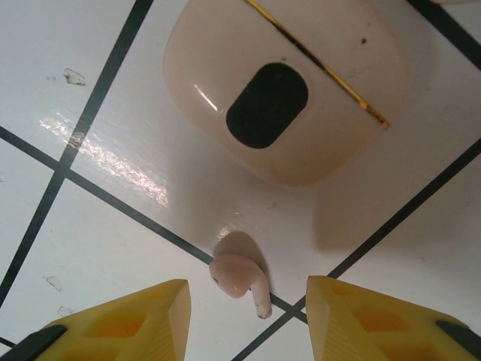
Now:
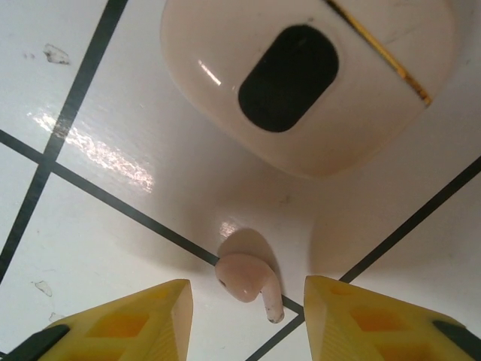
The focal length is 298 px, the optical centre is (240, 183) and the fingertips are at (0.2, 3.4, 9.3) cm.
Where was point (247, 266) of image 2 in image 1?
[238, 265]
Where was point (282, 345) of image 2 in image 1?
[271, 341]
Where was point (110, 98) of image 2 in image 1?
[119, 114]
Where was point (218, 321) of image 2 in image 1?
[212, 316]
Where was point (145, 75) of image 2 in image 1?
[150, 95]
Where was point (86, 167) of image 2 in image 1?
[96, 174]
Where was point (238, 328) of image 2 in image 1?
[230, 323]
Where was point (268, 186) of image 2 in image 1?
[257, 193]
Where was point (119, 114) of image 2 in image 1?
[126, 128]
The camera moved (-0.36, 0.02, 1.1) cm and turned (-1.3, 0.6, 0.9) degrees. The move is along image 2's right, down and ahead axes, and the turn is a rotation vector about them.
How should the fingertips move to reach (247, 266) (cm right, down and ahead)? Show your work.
Match in image 1: (238, 265)
Lens distortion: small
Without the rotation = (238, 265) rotated by (1.3, -0.6, -0.9) degrees = (236, 258)
Parallax in x = 236 − 247 = -11 px
Pixels from centre = 236 − 240 = -4 px
Depth = (focal length × move right − pixels from centre × move ahead) ÷ parallax = (298 × (-0.36) − (-4) × 1.1) ÷ (-11) = (-107.28 − (-4.4)) ÷ (-11) = -102.88 ÷ (-11) = 9.4 cm
Right of the camera = (x − centre x) × depth ÷ focal length = (247 − 240) × 9.4 ÷ 298 = 0.2 cm
Down from the camera = (y − centre y) × depth ÷ focal length = (266 − 183) × 9.4 ÷ 298 = 2.6 cm
From the fingertips = (right, down, depth) − fingertips = (0.2, 2.6, 9.4) − (0.2, 3.4, 9.3) = (0.0, -0.8, 0.1) cm
Between the fingers? yes
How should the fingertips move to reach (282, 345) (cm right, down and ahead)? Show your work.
Match in image 1: (271, 341)
Lens distortion: small
Without the rotation = (271, 341) rotated by (1.3, -0.6, -0.9) degrees = (270, 332)
Parallax in y = 332 − 345 = -13 px
Pixels from centre = 332 − 183 = 149 px
Depth = (focal length × move down − pixels from centre × move ahead) ÷ parallax = (298 × 0.02 − 149 × 1.1) ÷ (-13) = (5.96 − 163.9) ÷ (-13) = -157.94 ÷ (-13) = 12.1 cm
Right of the camera = (x − centre x) × depth ÷ focal length = (282 − 240) × 12.1 ÷ 298 = 1.7 cm
Down from the camera = (y − centre y) × depth ÷ focal length = (345 − 183) × 12.1 ÷ 298 = 6.6 cm
From the fingertips = (right, down, depth) − fingertips = (1.7, 6.6, 12.1) − (0.2, 3.4, 9.3) = (1.5, 3.2, 2.8) cm
Between the fingers? no
